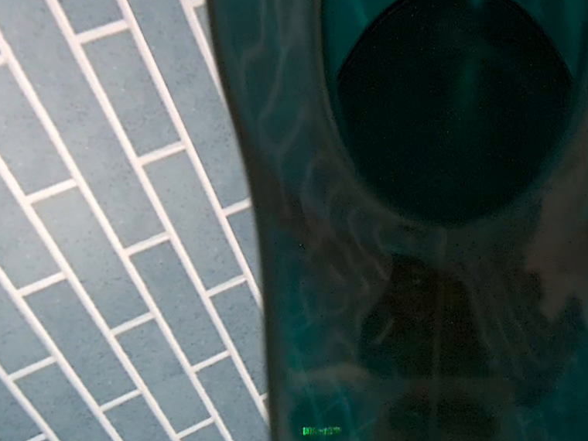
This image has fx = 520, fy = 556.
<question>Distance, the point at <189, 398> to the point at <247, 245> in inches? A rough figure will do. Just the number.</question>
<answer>6</answer>
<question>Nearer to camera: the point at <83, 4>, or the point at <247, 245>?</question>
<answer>point at <83, 4></answer>
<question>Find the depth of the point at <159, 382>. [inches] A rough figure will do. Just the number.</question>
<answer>21</answer>
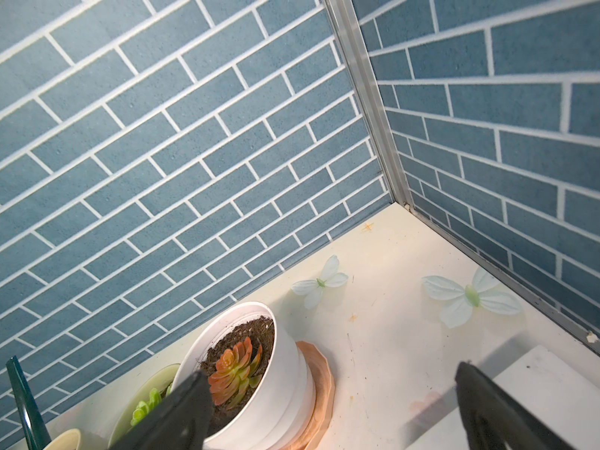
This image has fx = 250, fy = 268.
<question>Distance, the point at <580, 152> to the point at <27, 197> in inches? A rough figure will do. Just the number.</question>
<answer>26</answer>
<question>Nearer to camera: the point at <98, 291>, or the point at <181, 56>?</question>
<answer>point at <181, 56></answer>
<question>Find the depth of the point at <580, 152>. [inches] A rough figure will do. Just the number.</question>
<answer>7</answer>
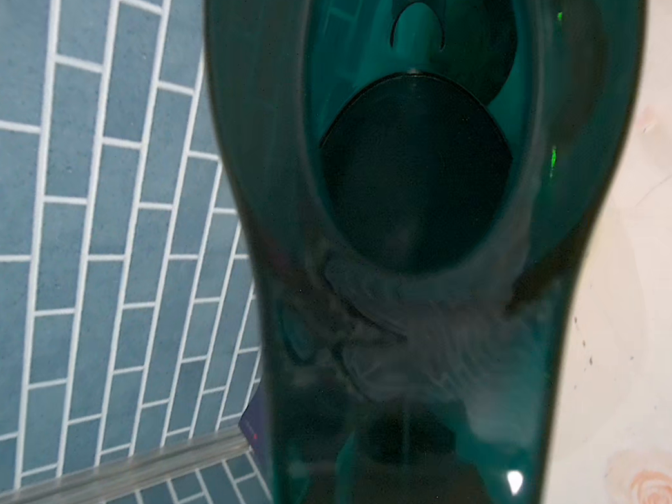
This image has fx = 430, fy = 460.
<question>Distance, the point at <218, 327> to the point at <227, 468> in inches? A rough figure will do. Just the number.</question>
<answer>9</answer>
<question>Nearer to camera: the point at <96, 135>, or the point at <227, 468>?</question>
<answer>point at <96, 135></answer>
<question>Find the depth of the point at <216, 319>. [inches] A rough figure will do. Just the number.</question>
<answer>25</answer>
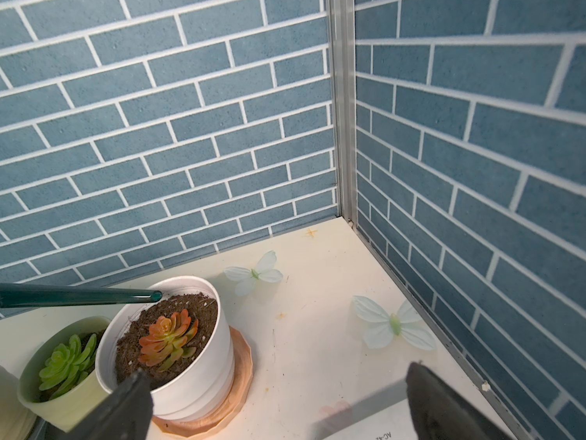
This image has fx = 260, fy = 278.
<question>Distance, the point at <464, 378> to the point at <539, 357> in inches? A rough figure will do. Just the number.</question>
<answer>3</answer>
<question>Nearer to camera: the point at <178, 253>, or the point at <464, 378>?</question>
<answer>point at <464, 378></answer>
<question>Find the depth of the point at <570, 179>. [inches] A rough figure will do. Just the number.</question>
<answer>8</answer>
